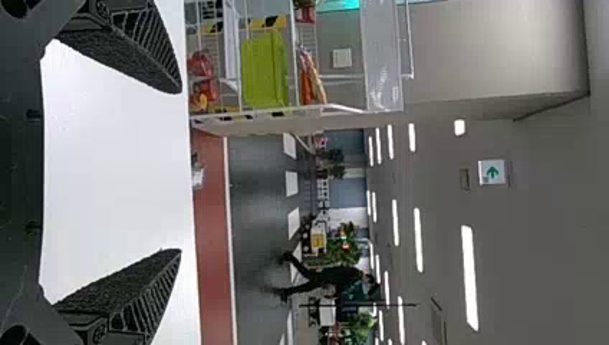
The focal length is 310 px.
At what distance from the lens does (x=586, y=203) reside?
2.035 m

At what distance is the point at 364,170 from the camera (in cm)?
854.2

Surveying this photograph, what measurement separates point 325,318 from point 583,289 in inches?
264.73

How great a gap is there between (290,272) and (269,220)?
2179 millimetres

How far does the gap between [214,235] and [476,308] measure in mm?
3272

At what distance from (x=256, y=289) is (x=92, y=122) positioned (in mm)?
3912

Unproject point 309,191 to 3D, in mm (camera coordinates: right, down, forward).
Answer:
(132, 565, 8513)

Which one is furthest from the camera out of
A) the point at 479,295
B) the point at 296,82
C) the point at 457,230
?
the point at 457,230

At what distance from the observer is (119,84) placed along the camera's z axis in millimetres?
397

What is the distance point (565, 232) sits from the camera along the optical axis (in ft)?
7.367

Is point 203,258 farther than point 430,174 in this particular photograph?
No

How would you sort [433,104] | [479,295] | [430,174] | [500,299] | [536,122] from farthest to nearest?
[430,174], [479,295], [500,299], [536,122], [433,104]

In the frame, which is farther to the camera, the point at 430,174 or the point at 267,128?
the point at 430,174

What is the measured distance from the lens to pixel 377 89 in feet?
5.436

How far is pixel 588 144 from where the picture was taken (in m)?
1.996

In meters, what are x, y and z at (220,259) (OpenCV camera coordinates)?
(-0.769, 0.807, 2.836)

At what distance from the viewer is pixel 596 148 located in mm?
1933

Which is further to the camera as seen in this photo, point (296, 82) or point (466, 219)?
point (466, 219)

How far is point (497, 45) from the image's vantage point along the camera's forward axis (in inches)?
79.21

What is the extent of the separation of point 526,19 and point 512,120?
106.8 cm

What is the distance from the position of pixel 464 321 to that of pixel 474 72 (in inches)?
141.97

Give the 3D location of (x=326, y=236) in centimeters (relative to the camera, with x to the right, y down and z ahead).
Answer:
(58.8, 173.9, 829.8)

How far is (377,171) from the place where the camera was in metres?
8.053
